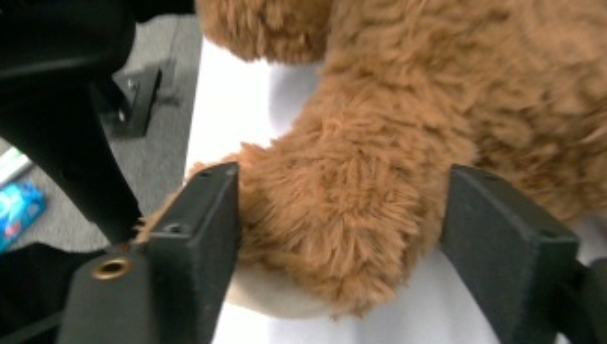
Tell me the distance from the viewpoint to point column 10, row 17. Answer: Roughly 29.7 centimetres.
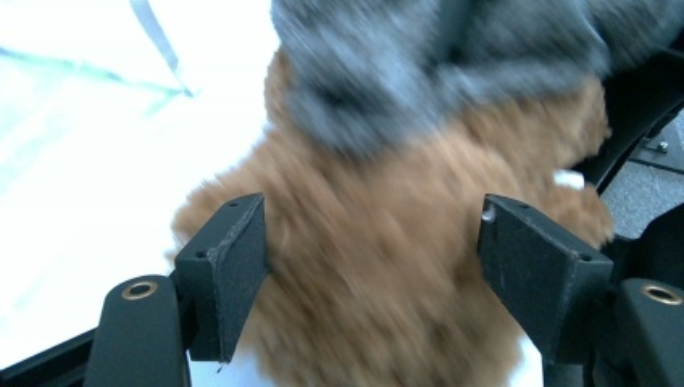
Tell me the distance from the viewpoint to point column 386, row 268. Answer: Roughly 12.2 centimetres.
